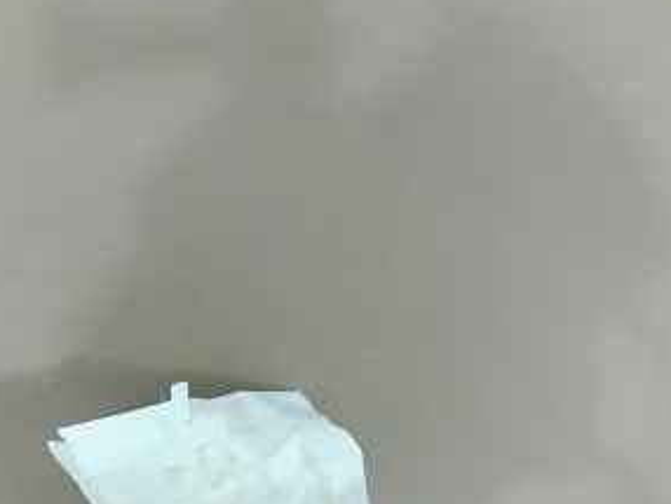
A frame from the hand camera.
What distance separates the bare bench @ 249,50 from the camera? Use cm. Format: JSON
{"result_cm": 16.3}
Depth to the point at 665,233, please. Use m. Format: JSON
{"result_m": 0.181}
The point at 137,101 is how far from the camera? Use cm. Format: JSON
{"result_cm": 16.2}
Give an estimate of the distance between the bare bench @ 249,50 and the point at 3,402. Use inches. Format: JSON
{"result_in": 3.6}
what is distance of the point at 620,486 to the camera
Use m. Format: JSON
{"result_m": 0.194}
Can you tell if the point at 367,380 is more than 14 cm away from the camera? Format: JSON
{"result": true}
